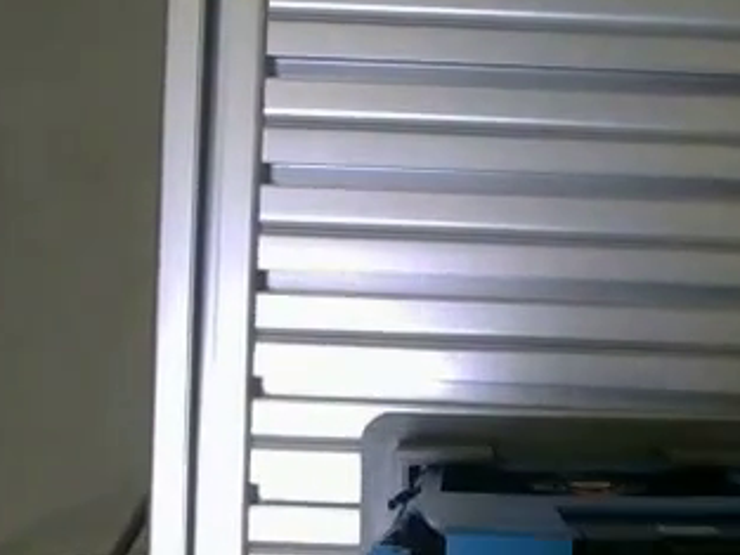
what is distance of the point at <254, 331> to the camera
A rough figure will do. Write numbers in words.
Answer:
three hundred fifty-six millimetres
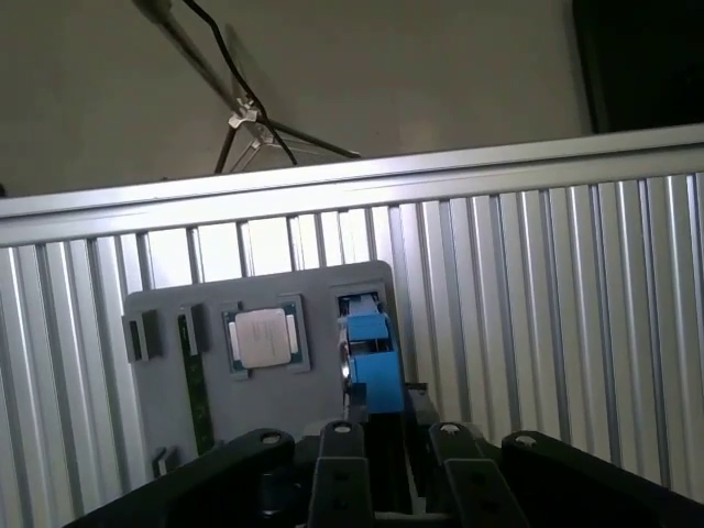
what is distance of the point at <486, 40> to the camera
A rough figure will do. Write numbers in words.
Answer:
one thousand one hundred thirty-nine millimetres
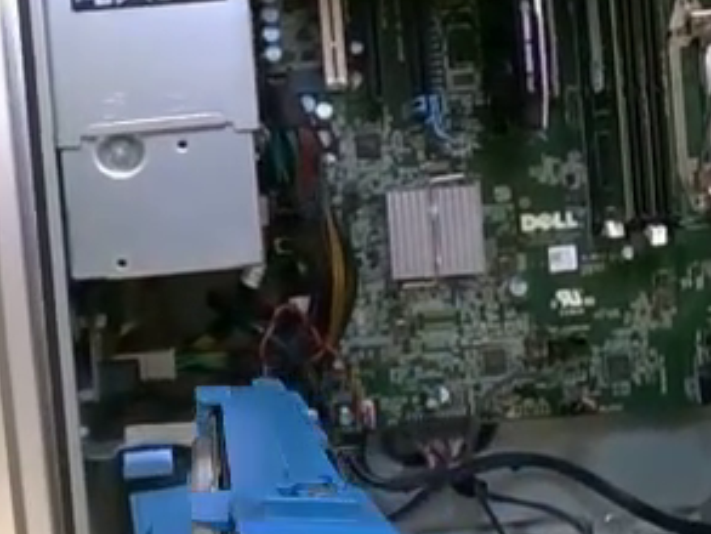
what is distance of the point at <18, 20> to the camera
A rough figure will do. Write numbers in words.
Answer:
three hundred two millimetres
